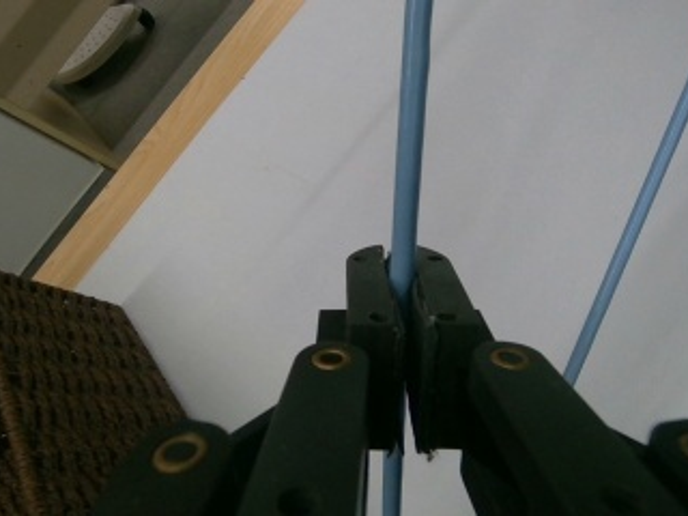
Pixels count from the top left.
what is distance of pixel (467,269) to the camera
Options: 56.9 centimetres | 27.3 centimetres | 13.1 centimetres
27.3 centimetres
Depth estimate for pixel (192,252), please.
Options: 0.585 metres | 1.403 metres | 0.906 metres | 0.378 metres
0.378 metres
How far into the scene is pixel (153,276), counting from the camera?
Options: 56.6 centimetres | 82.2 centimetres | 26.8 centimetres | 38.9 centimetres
38.9 centimetres
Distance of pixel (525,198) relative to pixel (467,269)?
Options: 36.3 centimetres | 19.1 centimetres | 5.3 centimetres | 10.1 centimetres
5.3 centimetres
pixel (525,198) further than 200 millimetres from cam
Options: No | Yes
Yes
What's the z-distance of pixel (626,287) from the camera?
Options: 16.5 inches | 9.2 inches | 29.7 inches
9.2 inches
